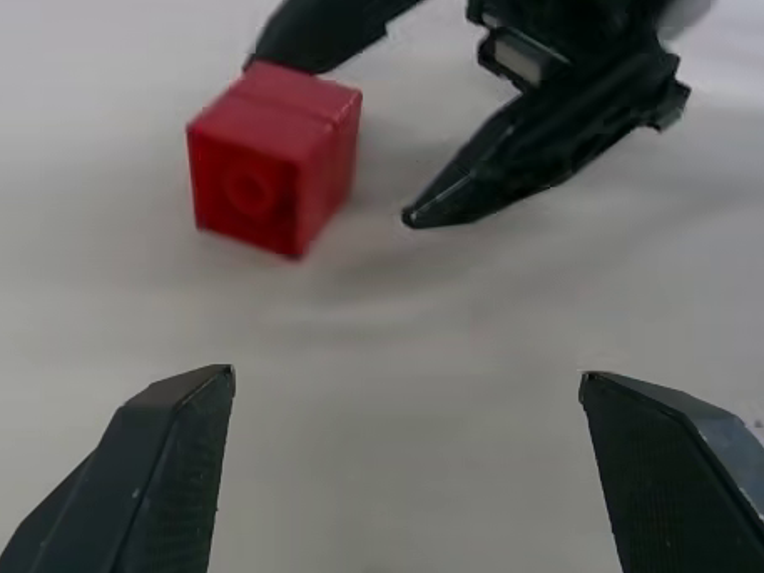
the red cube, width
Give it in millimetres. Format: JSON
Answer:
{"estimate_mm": 49}
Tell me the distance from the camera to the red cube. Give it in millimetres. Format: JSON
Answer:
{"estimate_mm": 168}
